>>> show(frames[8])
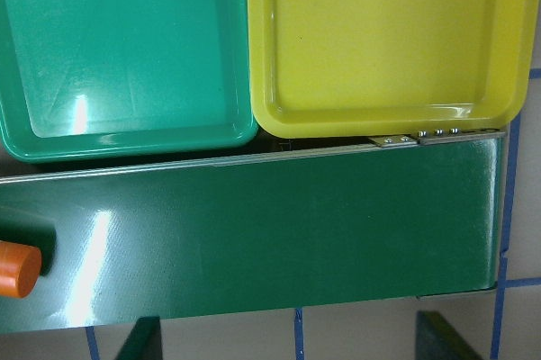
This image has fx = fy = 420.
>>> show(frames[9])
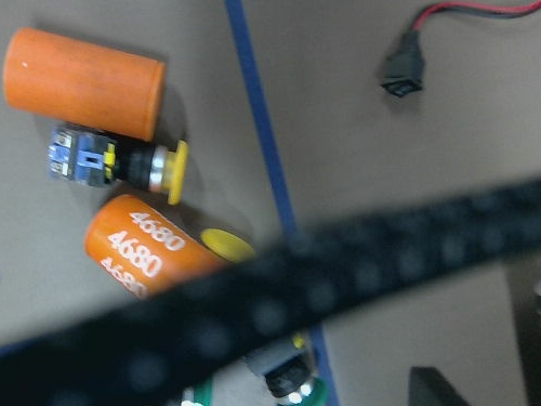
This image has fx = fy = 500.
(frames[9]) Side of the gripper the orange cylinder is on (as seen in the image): left
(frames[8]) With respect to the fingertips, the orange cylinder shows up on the left side of the frame.
